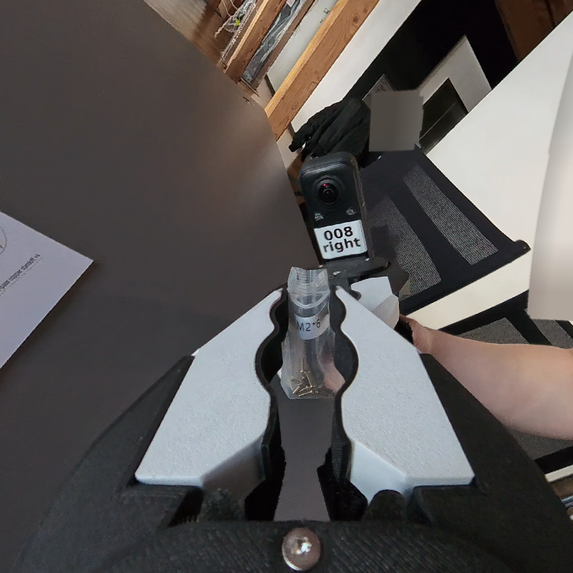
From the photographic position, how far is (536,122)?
2530 millimetres

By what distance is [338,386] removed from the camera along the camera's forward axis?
143 millimetres

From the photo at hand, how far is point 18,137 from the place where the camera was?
262 mm

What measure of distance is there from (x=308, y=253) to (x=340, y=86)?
17.377 ft

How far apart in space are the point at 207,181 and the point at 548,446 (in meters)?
0.84

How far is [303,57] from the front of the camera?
2.63 metres

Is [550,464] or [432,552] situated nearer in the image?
[432,552]

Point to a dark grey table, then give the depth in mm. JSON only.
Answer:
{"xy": [99, 133], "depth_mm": 338}

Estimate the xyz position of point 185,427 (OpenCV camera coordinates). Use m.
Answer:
(-0.023, 0.033, 0.073)

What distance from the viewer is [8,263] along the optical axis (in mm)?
191

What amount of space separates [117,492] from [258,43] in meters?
5.16

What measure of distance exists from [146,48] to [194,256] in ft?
1.64

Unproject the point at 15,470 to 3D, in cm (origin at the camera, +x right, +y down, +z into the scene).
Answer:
(-10.6, 7.4, 13.0)

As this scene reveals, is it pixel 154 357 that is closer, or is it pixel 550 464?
pixel 154 357

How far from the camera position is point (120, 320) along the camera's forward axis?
21.0cm

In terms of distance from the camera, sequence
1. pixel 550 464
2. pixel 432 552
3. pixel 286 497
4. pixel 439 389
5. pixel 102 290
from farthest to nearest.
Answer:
pixel 550 464 > pixel 102 290 > pixel 286 497 > pixel 439 389 > pixel 432 552

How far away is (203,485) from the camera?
0.199 feet

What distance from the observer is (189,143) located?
1.542 ft
